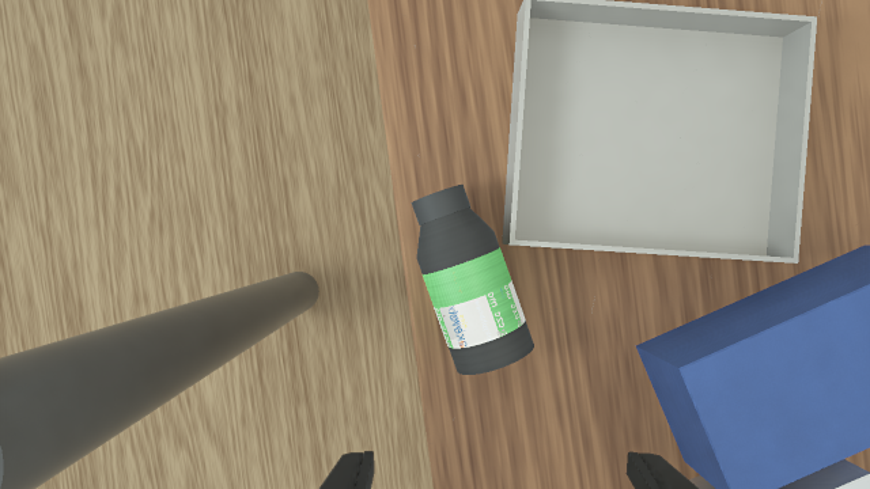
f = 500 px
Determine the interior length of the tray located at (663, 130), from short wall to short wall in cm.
15.5 centimetres.
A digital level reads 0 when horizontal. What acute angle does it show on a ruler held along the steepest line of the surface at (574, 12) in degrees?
90°.
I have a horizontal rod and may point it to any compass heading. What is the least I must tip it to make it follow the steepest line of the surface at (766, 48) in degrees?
0°.
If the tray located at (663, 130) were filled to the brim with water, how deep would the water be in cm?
2.2 centimetres.
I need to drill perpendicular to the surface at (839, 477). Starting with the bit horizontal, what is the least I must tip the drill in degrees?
0°.
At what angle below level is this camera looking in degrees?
88°.
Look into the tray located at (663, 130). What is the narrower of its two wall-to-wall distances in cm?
13.0 centimetres.
